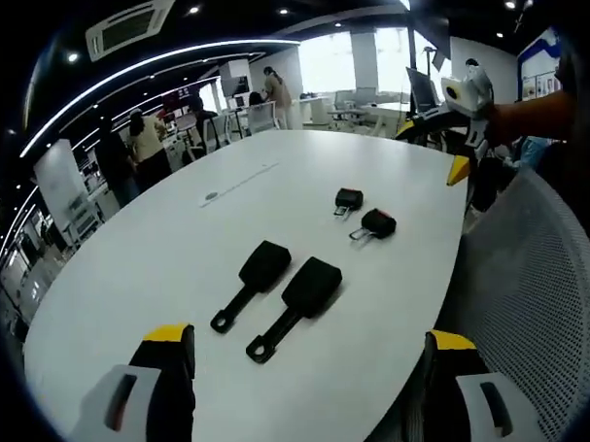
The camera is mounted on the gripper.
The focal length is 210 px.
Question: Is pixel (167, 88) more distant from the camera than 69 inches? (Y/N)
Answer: Y.

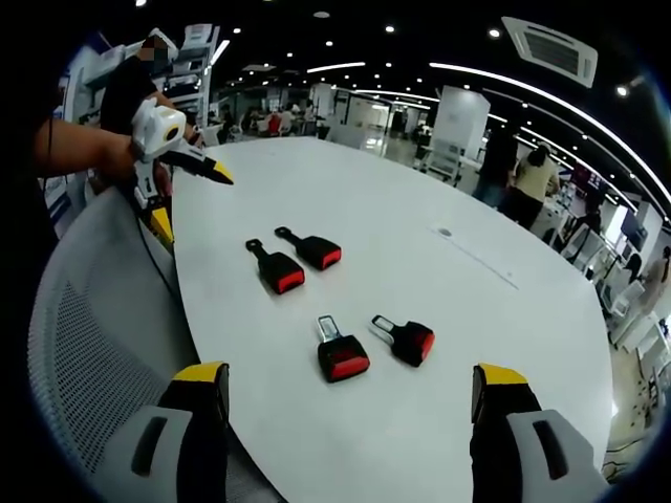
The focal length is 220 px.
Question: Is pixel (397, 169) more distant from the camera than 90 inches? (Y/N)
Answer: N.

